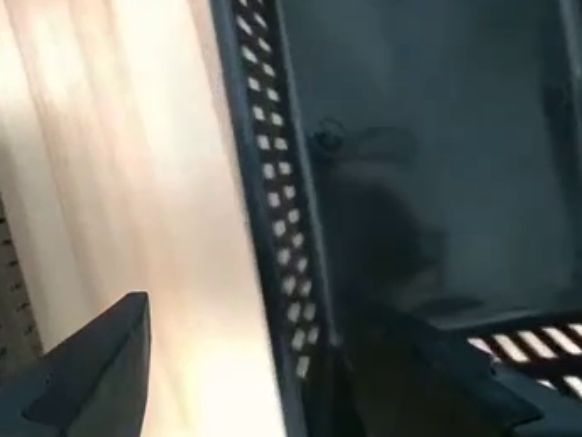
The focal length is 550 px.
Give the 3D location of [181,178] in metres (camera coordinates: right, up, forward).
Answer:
(-0.036, 0.013, 0.174)

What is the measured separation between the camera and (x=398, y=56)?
17.4 cm

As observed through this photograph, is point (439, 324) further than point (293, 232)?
Yes

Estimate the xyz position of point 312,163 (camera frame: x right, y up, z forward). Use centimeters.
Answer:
(0.6, 1.7, 17.5)

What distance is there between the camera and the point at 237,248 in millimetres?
175

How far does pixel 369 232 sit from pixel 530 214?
0.158 ft

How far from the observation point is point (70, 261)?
0.574 ft

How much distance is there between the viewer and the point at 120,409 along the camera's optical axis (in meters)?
0.075

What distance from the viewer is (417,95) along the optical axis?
0.175 metres

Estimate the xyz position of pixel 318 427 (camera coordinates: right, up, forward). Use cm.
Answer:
(0.7, -5.3, 14.1)

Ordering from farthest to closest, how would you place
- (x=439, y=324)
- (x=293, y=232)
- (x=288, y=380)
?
(x=439, y=324), (x=293, y=232), (x=288, y=380)

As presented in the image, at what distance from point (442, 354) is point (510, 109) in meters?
0.116

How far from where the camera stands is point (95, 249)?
0.575ft

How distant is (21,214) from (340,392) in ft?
0.386

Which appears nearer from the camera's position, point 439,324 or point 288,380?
point 288,380

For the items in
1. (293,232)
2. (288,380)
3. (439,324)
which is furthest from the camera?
(439,324)

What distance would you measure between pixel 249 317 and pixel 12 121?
103mm

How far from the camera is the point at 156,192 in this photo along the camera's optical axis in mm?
174

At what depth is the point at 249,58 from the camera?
0.131 meters

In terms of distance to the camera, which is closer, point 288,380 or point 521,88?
point 288,380

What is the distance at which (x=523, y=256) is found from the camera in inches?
7.07

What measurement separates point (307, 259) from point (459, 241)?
4.7 cm

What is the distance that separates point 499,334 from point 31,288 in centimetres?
15.2
